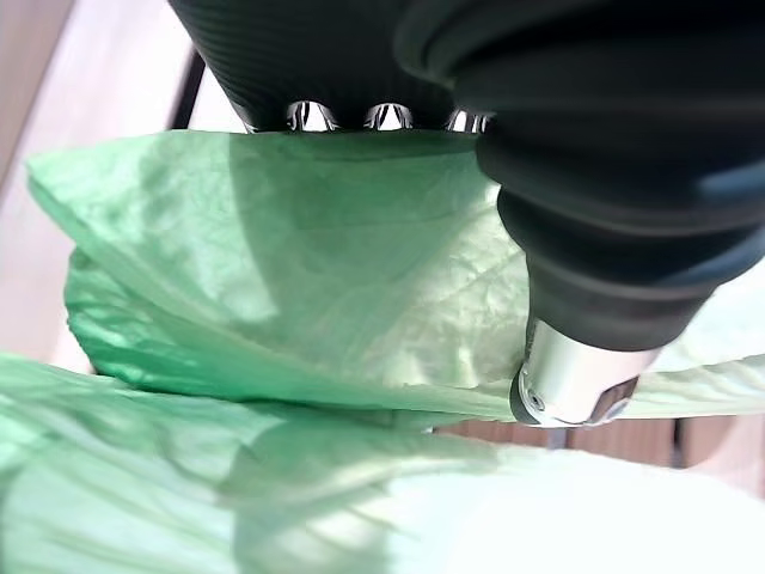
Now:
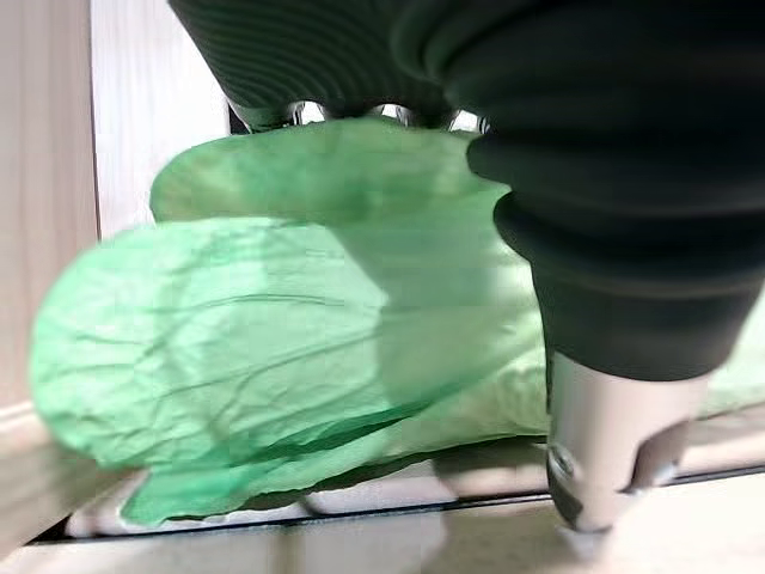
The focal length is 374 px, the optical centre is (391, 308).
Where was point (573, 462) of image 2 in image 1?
on the gripper
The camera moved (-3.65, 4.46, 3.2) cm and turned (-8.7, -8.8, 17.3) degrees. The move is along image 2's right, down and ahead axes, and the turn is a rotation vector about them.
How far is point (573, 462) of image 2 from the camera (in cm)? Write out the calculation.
Same point in image 1: it moves with the camera, so can't triangulate
Depth ~ 6.2 cm
